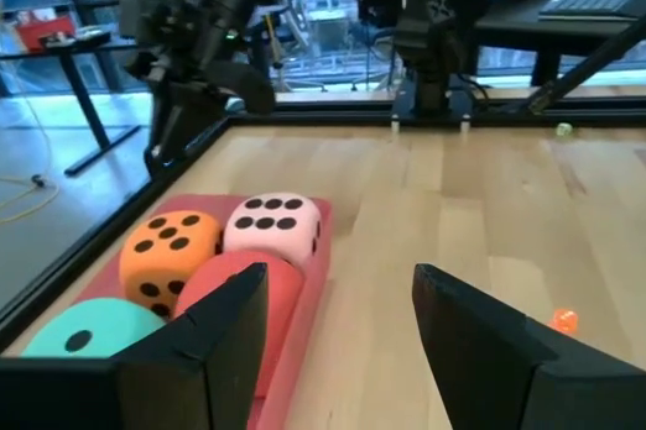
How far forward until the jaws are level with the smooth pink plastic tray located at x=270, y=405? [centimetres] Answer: Around 8.8 cm
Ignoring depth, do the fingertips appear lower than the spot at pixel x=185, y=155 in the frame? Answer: Yes
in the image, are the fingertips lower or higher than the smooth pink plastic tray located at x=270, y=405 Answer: Higher
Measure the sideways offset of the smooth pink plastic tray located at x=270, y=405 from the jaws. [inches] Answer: Left by 1.1 in
